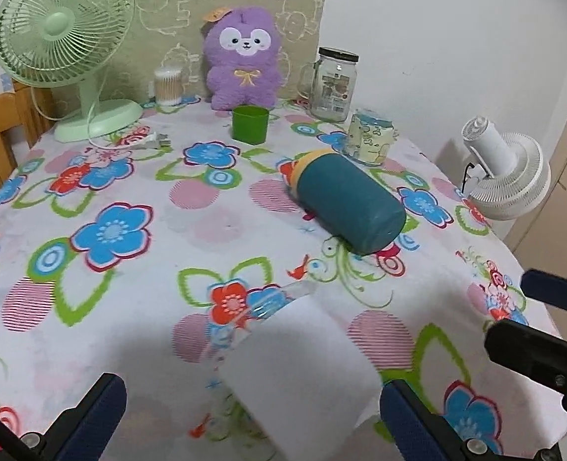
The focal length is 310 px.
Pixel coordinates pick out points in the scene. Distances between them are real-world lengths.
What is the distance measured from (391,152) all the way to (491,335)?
0.435 meters

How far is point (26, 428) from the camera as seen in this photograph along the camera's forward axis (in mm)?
112

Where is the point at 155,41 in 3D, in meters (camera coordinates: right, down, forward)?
(-0.236, -0.395, 0.490)

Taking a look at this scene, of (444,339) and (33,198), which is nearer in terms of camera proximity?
(444,339)

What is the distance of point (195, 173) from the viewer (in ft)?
1.150

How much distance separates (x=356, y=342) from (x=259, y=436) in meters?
0.098

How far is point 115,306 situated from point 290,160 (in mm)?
283

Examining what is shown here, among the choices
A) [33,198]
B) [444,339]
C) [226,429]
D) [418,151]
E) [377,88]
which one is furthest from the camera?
[377,88]

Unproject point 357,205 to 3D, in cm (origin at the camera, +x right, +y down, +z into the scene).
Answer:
(6.5, -2.3, 26.3)

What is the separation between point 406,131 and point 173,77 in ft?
1.950

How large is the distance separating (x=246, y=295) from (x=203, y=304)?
0.033 metres

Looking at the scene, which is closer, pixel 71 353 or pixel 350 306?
pixel 71 353

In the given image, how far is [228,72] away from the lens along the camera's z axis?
49.3 centimetres

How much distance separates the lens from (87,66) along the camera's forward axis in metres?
0.339

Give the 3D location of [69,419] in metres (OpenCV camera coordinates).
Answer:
(-0.062, 0.052, 0.060)

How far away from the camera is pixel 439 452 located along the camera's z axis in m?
0.059

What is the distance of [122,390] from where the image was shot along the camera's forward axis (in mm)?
91

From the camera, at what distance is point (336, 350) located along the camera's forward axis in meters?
0.133

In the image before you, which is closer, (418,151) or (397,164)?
(397,164)

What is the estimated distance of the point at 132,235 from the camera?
0.259m

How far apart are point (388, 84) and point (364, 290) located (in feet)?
2.050

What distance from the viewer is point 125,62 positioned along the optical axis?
497 mm

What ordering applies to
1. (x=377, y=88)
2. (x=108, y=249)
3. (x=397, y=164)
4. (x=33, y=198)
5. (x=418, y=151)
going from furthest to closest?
(x=377, y=88) > (x=418, y=151) > (x=397, y=164) > (x=33, y=198) > (x=108, y=249)
